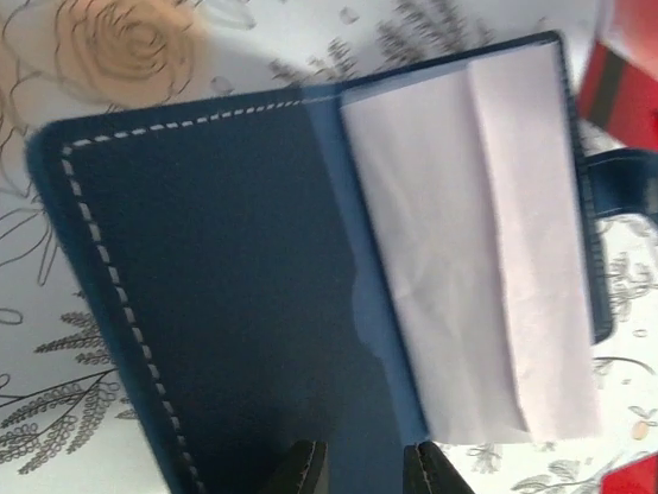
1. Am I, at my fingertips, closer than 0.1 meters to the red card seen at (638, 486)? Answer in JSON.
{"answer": false}
